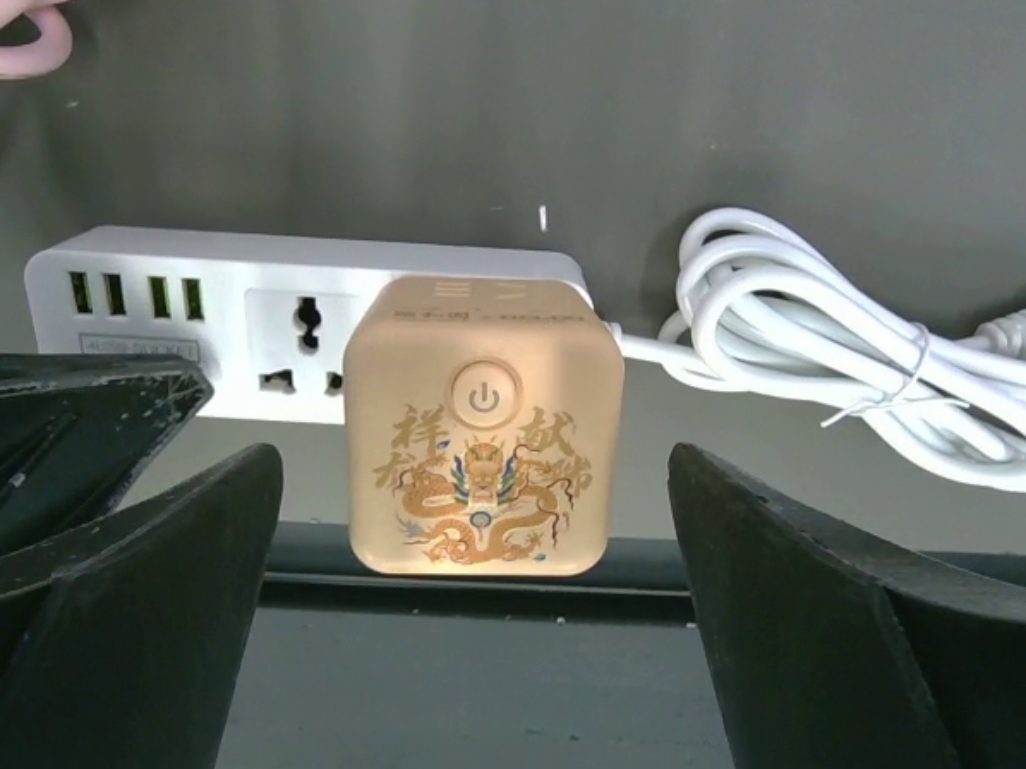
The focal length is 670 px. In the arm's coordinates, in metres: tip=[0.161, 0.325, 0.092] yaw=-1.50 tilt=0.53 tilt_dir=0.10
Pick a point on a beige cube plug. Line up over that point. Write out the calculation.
Beige cube plug: pixel (484, 385)
Where the gripper would land: (473, 457)
Error right in the picture ~ 0.003 m
Error up in the picture ~ 0.022 m
Picture right, in the arm's axes = (cos(yaw), sin(yaw)) = (cos(-1.50), sin(-1.50)) = (0.071, -0.997)
Picture up, in the arm's axes = (-sin(yaw), cos(yaw)) = (0.997, 0.071)
Move = error right * picture right + error up * picture up = 0.003 * (0.071, -0.997) + 0.022 * (0.997, 0.071) = (0.022, -0.001) m
Goal = tip + move = (0.161, 0.325) + (0.022, -0.001) = (0.183, 0.324) m
Distance to move = sqrt(0.022**2 + (-0.001)**2) = 0.022 m
Lined up before the move (within 0.02 m)? 0.022 >= 0.02, so no
